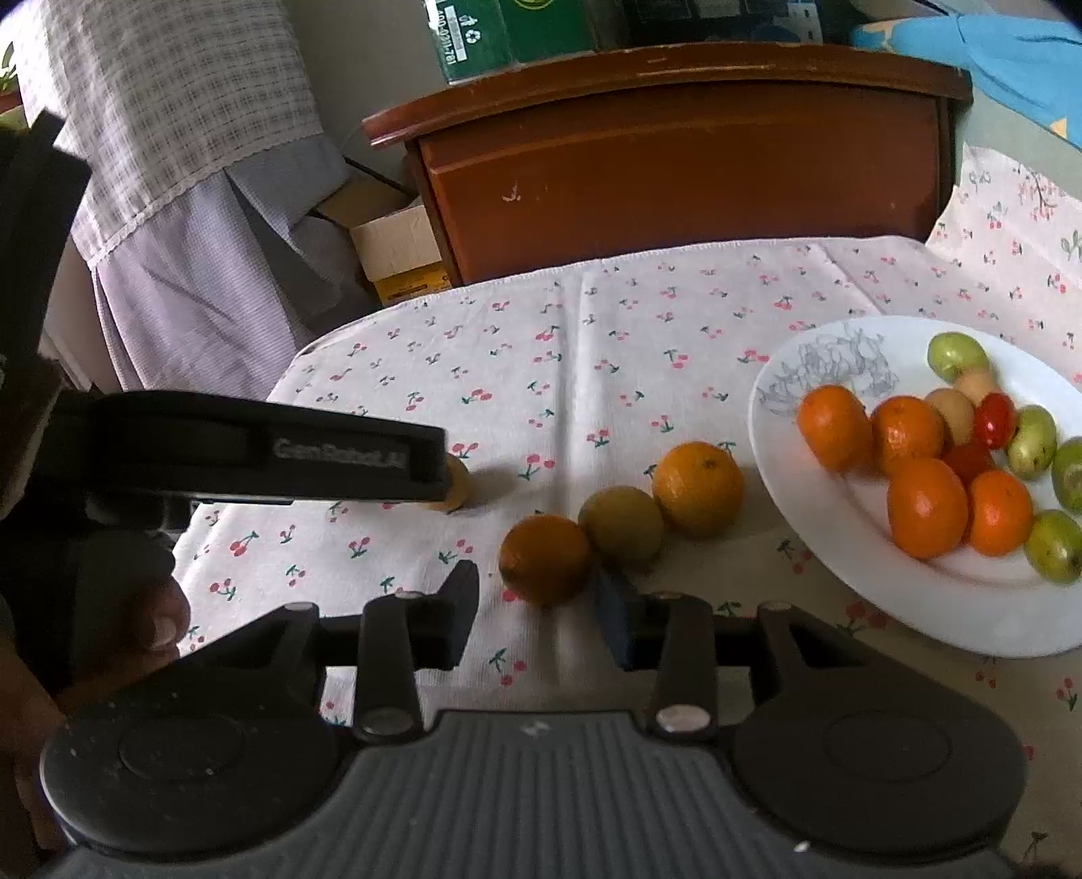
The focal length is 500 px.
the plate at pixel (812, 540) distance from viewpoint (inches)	5.6
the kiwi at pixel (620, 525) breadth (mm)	26
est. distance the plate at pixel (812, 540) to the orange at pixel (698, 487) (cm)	4.3
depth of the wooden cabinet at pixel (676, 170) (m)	0.323
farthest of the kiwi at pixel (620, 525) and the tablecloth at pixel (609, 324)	tablecloth
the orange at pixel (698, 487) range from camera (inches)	6.4
